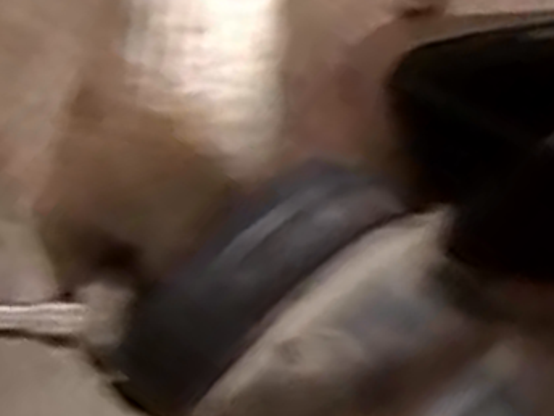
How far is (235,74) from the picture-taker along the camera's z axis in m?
0.337

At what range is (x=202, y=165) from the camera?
1.096 feet

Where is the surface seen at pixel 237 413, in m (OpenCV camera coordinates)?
(-0.009, 0.045, 0.268)

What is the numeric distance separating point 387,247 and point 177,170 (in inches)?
3.16

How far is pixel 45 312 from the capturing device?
0.372 metres

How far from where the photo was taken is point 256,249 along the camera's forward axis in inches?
10.63

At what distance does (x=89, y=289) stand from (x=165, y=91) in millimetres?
70

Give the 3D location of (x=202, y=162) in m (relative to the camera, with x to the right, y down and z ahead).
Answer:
(-0.021, -0.013, 0.334)

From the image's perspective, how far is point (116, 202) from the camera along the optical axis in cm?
34.7

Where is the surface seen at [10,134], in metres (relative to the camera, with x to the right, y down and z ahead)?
(-0.175, -0.049, 0.784)

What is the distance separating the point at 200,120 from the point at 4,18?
1.789 ft

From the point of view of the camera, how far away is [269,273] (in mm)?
267

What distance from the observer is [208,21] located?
331 millimetres

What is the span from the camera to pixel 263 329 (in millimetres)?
260

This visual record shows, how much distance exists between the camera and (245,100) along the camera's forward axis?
0.338 metres
